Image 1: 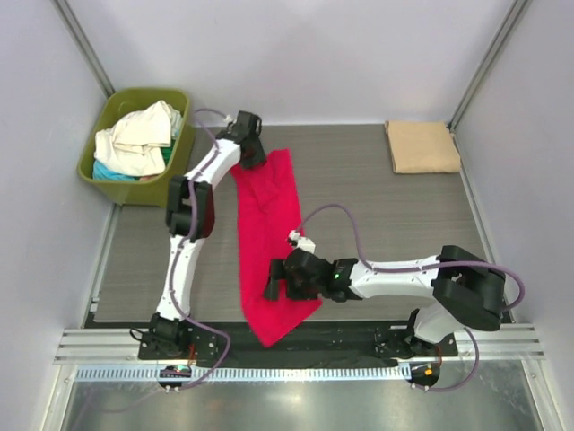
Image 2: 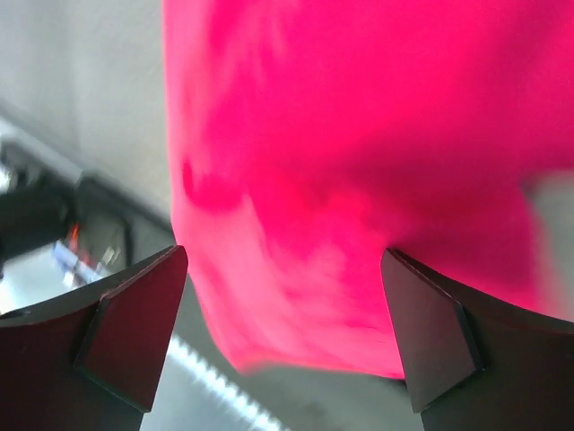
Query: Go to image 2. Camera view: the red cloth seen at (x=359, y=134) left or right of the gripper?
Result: right
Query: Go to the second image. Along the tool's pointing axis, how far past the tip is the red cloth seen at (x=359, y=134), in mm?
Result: 33
